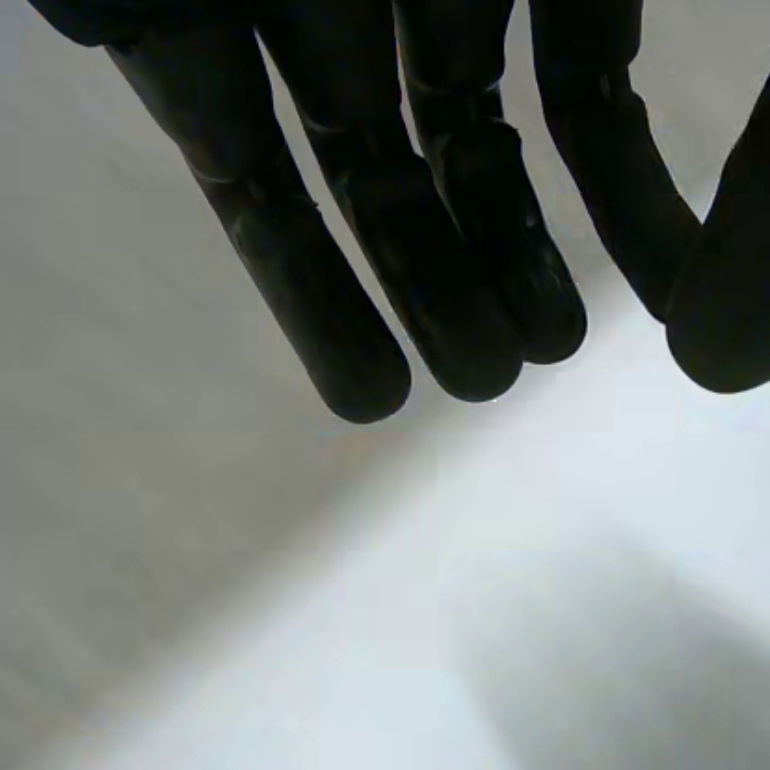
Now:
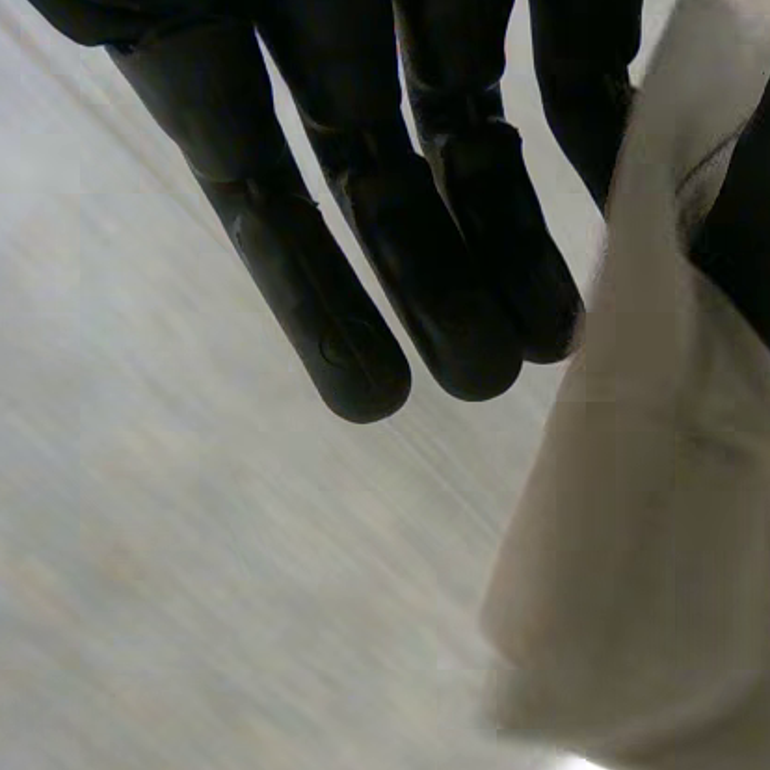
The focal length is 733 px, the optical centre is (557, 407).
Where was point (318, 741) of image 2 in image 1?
[145, 345]
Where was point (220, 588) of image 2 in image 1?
[6, 122]
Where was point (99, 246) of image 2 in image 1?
out of view
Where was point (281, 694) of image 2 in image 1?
[96, 280]
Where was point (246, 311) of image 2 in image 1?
out of view
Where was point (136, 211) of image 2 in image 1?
out of view
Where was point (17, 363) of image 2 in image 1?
out of view
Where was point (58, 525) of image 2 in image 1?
out of view
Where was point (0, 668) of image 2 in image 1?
out of view
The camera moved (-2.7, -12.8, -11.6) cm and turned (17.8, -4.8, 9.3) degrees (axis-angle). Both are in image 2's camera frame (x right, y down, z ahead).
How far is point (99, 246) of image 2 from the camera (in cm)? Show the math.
Match in image 1: out of view, so can't triangulate
Estimated depth: about 62.5 cm
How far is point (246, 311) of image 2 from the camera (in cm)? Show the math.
Match in image 1: out of view, so can't triangulate
Estimated depth: about 65.6 cm
